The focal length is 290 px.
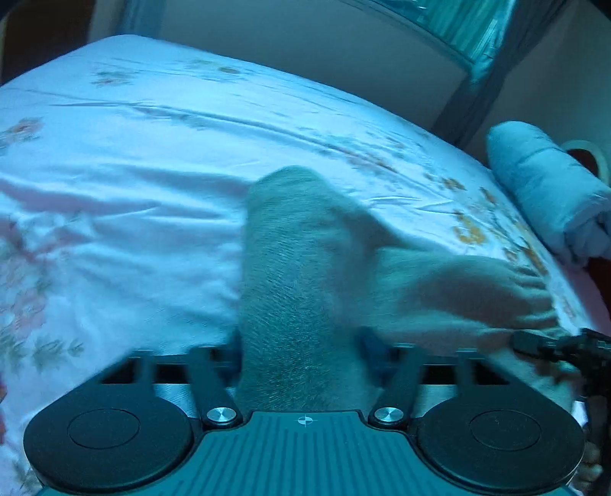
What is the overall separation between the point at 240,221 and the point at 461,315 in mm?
190

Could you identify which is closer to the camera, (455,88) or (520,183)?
(520,183)

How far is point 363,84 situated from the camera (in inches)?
45.36

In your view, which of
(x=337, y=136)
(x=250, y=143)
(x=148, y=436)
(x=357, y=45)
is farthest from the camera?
(x=357, y=45)

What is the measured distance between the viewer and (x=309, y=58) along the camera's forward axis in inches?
41.19

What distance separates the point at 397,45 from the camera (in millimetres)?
1019

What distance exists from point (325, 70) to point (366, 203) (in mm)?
1115

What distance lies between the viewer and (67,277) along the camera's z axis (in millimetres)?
145

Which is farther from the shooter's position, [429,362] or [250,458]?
[429,362]

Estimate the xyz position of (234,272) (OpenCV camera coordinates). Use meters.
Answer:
(-0.051, 0.007, 0.200)

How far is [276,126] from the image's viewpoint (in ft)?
1.30

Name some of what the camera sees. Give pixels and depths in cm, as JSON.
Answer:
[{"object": "grey-brown fleecy knit pants", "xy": [298, 289], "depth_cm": 14.0}, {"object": "flowered white bedsheet", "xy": [133, 190], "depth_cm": 21.3}]

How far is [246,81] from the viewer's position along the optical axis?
551 mm

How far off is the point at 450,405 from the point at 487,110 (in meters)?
1.67

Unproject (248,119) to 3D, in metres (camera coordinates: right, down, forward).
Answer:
(-0.086, -0.218, 0.387)

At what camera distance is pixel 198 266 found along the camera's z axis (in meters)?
0.19

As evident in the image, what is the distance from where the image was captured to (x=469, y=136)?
1239 mm

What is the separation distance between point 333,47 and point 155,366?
1392mm
